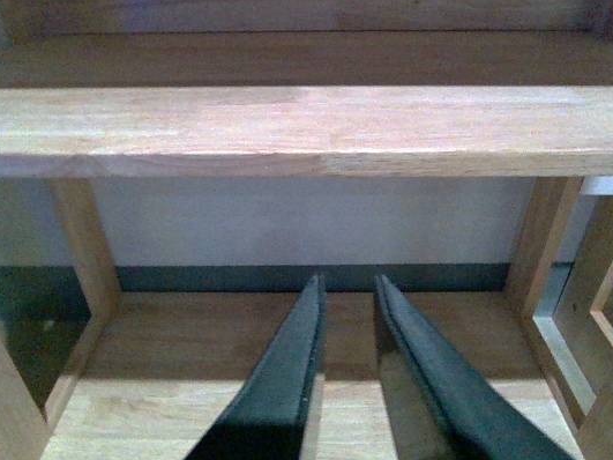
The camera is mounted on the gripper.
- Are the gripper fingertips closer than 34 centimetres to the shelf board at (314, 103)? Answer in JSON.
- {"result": true}
